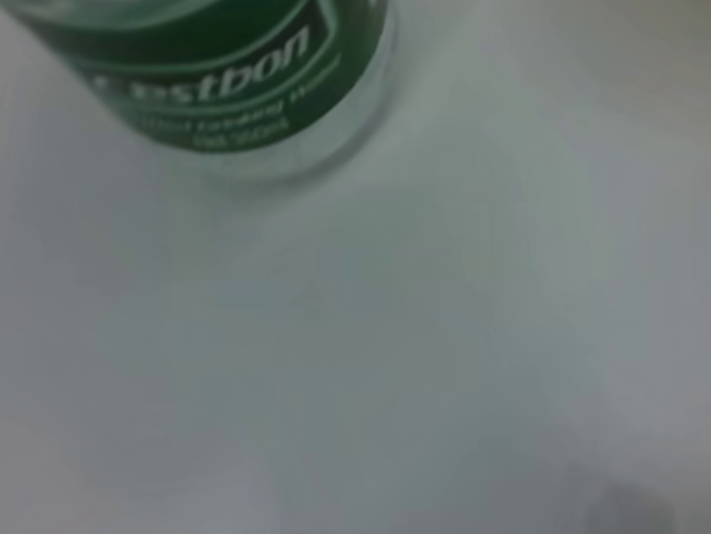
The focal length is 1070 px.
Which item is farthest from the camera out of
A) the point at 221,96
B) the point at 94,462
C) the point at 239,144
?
the point at 94,462

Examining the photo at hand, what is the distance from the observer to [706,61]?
8.29 inches

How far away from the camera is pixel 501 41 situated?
0.217 metres

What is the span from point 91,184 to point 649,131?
4.46 inches

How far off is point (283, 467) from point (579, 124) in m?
0.088

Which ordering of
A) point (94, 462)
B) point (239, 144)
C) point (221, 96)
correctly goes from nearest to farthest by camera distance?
point (221, 96) < point (239, 144) < point (94, 462)

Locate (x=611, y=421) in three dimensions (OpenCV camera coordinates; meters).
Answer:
(0.047, 0.029, 0.198)

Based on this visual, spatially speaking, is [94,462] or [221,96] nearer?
[221,96]

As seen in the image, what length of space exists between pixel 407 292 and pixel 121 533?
7.1 cm

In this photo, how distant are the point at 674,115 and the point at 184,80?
102mm

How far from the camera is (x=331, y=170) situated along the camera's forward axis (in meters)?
0.216

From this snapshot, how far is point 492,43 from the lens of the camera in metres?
0.217

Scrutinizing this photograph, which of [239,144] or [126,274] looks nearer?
[239,144]

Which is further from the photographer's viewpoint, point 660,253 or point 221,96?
point 660,253

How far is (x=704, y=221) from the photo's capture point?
20.4 centimetres

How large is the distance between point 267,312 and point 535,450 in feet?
0.190

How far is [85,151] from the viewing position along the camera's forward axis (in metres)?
0.224

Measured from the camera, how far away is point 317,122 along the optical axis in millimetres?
189

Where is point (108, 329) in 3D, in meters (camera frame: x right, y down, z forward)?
(-0.049, 0.013, 0.215)

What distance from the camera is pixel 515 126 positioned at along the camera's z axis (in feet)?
0.698

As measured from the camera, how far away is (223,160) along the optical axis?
0.192 metres

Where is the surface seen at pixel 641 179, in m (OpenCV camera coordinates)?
(0.055, -0.017, 0.207)
